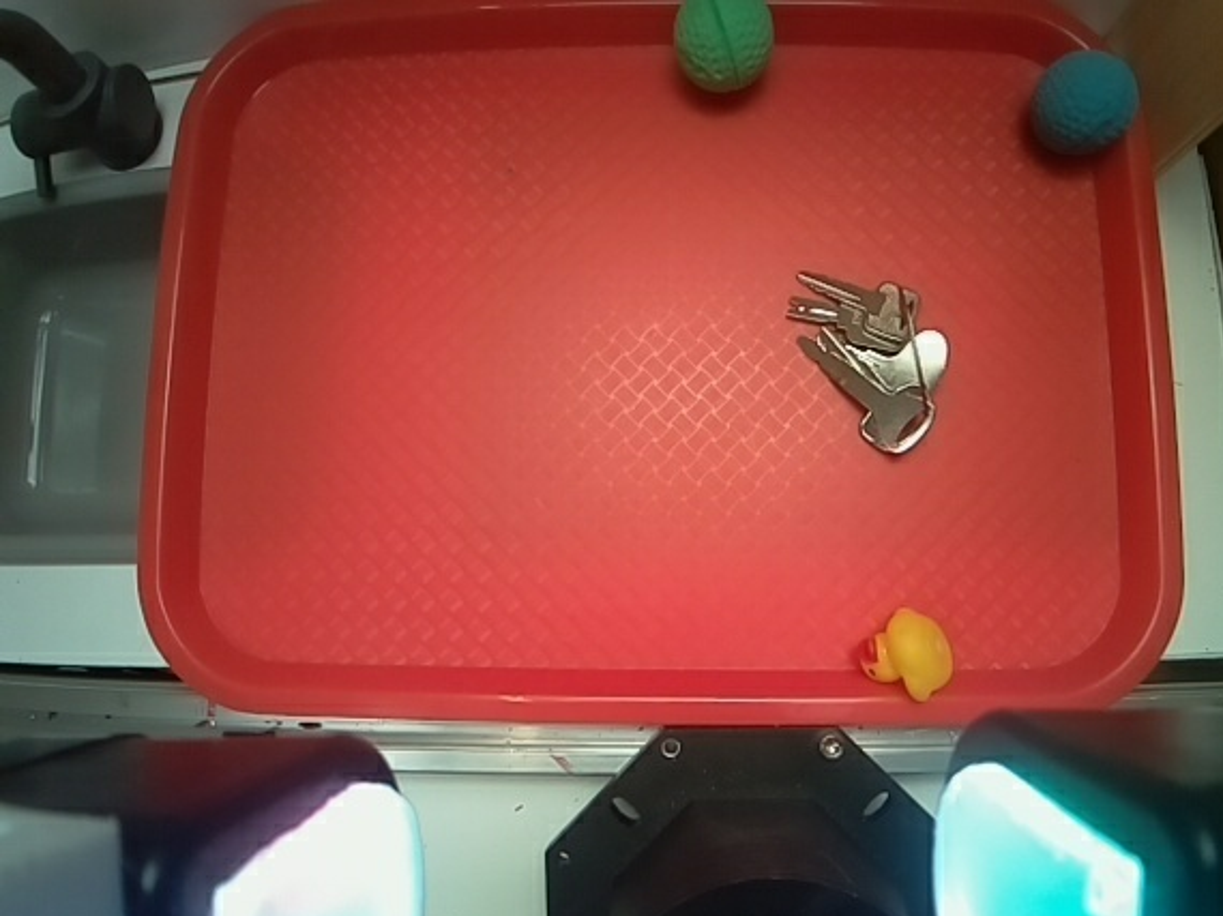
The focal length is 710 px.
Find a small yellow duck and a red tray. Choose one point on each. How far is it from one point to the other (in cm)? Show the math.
Small yellow duck: at (912, 651), depth ≈ 24.8 cm
Red tray: at (183, 430), depth ≈ 26.9 cm
Offset across the image ≈ 28.8 cm
Depth offset = 26.9 - 24.8 = 2.1 cm
Straight-line distance = sqrt(offset across the image^2 + depth offset^2) = sqrt(28.8^2 + 2.1^2) = 28.9 cm
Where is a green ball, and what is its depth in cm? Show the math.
Position in the image: (724, 39)
Edge pixels: (676, 47), (771, 47)
Size in the image = 771 - 676 = 95 px
True size ≈ 3.7 cm
Distance = focal length * true size / size in the image = 710 * 3.7 / 95 = 27.7 cm
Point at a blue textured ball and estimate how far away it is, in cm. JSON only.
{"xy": [1084, 101], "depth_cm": 24.9}
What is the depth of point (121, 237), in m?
0.29
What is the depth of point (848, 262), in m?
0.27
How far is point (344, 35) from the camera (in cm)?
28.3
